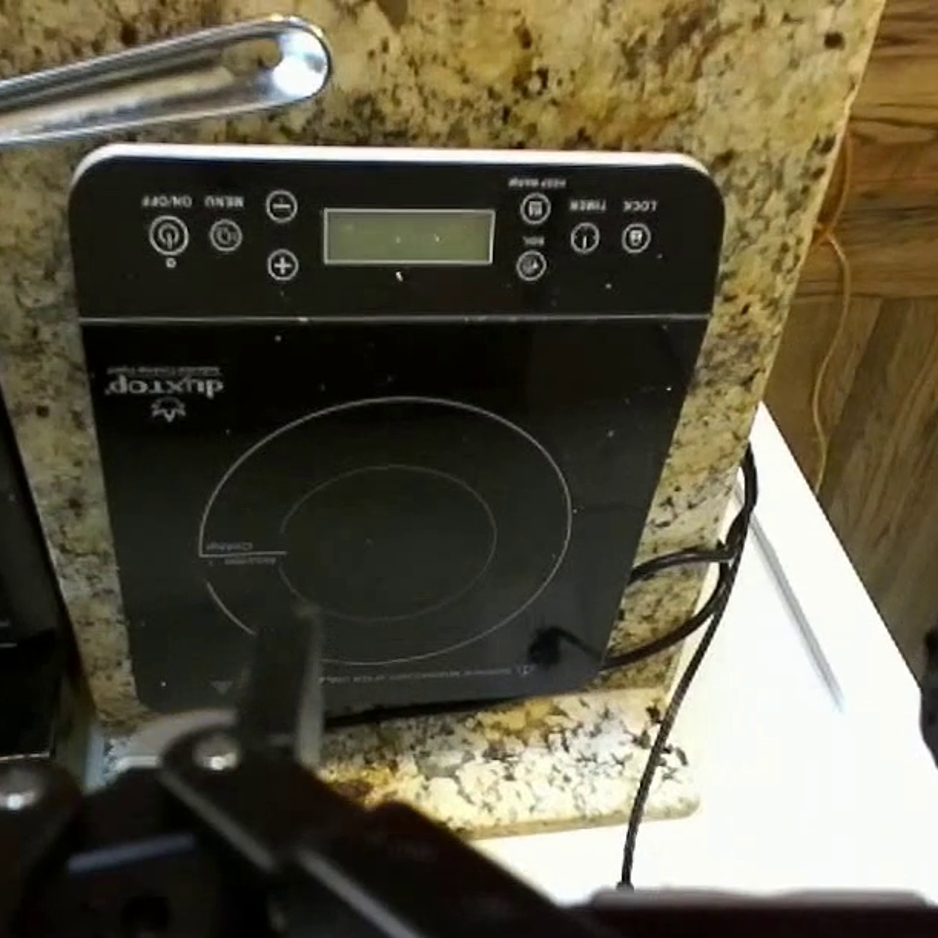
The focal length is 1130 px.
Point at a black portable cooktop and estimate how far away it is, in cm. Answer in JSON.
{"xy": [395, 324], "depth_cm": 51.5}
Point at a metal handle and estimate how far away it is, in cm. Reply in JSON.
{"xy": [204, 74], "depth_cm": 36.6}
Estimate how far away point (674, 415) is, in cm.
57.4
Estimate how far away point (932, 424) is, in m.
2.034
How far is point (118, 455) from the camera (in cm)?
54.5
